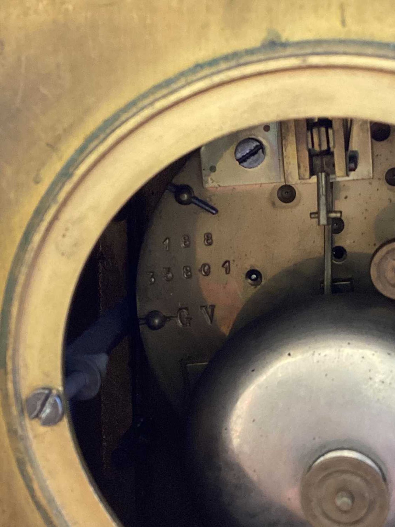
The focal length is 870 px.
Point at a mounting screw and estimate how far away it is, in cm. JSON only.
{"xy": [45, 406], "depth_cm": 15.9}
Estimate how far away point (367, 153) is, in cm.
19.4
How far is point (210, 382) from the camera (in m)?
0.182
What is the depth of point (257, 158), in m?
0.195
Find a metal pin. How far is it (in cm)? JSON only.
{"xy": [189, 197], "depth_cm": 20.1}
